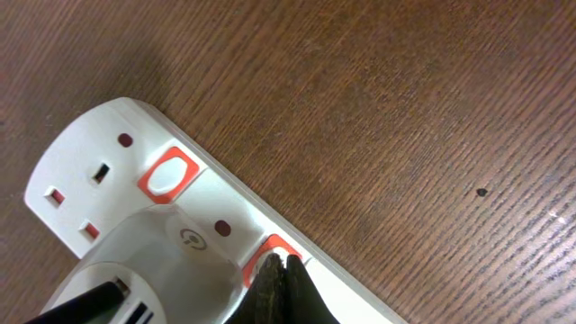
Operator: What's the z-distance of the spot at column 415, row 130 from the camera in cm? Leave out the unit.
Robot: 13
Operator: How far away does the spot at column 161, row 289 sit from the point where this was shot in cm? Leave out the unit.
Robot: 8
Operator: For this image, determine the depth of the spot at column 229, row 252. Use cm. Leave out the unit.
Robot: 11
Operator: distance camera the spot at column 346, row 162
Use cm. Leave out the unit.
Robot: 13
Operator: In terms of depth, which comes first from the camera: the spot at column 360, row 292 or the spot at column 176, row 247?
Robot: spot at column 176, row 247
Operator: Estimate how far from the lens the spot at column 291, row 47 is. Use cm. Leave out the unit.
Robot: 14
